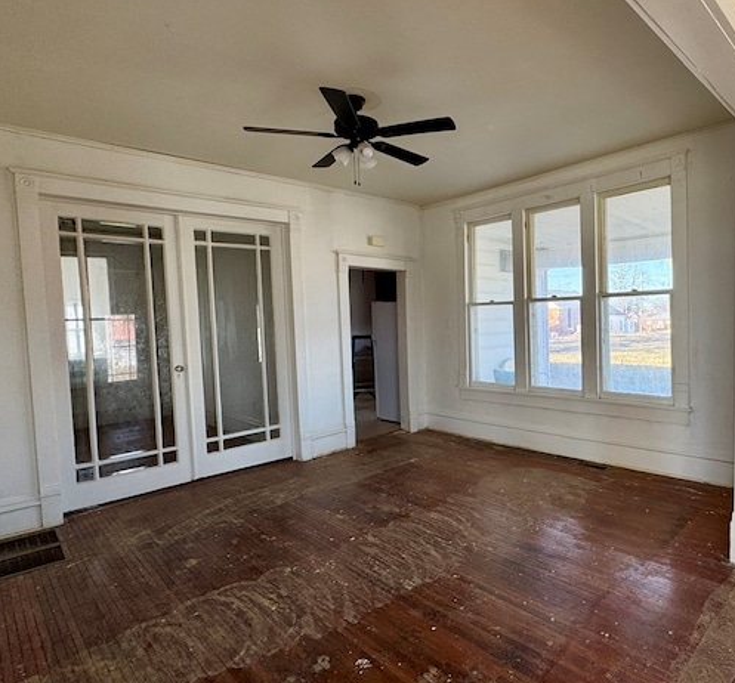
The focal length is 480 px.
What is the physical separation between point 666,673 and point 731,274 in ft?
9.72

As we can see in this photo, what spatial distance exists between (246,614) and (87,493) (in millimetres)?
2095

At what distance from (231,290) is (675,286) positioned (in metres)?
3.89

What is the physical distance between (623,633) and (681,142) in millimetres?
3597

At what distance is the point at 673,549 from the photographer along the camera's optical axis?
294 cm

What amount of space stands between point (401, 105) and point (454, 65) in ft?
1.79

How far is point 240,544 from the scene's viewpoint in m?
3.17

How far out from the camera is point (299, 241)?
4.86m

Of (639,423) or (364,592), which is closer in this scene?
(364,592)

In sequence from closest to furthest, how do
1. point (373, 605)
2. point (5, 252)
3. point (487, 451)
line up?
point (373, 605) < point (5, 252) < point (487, 451)

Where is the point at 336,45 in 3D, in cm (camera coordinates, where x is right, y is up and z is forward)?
(-16, 153, 246)

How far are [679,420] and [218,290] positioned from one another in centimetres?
417

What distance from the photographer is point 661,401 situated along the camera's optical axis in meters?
4.15

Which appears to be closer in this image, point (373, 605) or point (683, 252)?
point (373, 605)

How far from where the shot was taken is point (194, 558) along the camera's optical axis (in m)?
3.03

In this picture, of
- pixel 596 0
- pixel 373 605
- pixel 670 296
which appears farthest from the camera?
pixel 670 296

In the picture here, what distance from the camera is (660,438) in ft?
13.6

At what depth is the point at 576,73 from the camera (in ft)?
9.05

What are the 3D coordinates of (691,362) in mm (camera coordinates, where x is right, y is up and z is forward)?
(2638, -172, 3953)

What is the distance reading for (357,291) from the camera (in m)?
9.89

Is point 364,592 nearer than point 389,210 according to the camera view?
Yes

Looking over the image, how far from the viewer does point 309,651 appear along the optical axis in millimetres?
2172

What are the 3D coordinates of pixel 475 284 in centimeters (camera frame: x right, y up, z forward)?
(125, 66, 557)
